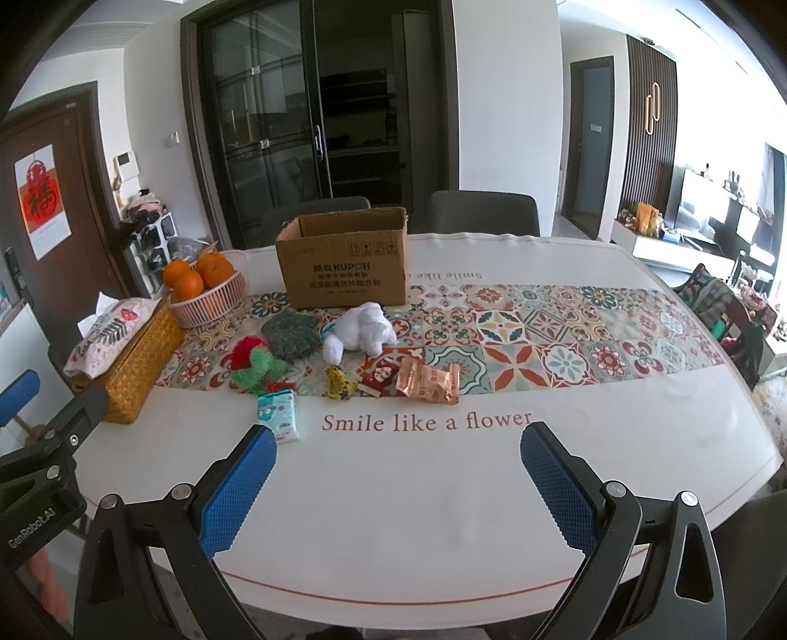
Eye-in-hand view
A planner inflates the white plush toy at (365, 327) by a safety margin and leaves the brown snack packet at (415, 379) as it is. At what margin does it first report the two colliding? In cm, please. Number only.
4.6

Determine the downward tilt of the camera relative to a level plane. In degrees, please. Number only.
37

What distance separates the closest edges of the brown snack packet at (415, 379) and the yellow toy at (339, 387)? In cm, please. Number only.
6.1

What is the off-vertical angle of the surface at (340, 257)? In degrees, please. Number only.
0

